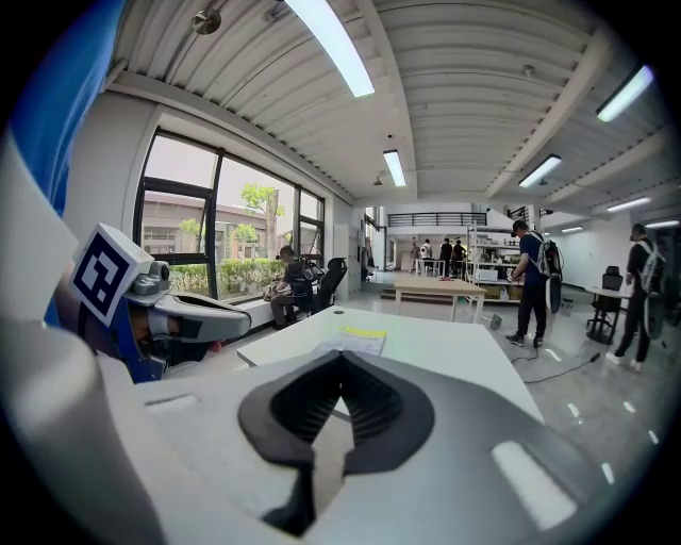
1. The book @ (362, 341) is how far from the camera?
About 50 cm.
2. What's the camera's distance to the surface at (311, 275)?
About 212 cm.
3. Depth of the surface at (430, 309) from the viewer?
About 315 cm.
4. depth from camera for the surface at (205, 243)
About 167 cm.
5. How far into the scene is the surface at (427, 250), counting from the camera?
About 487 cm.
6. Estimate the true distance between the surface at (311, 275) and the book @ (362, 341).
About 170 cm.
